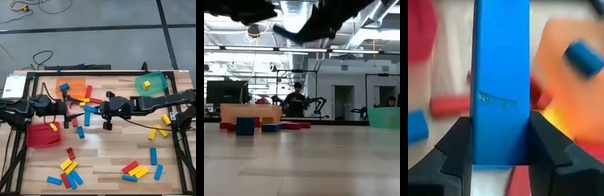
In the comparison between the flat blue rectangular block near (501, 109) and point (543, 21), the closer to the camera is the flat blue rectangular block near (501, 109).
The scene depth at point (479, 61) is 9.7 cm.
Point (506, 22) has a depth from the camera of 10.2 cm.
The camera sees point (583, 10) at a depth of 55.4 cm.
A straight line from point (479, 61) to the flat blue rectangular block near (501, 109) would be 2.1 cm long.
Point (577, 12) is at a depth of 54.3 cm.
The nearer to the camera, of point (499, 6) and point (410, 92), is point (499, 6).
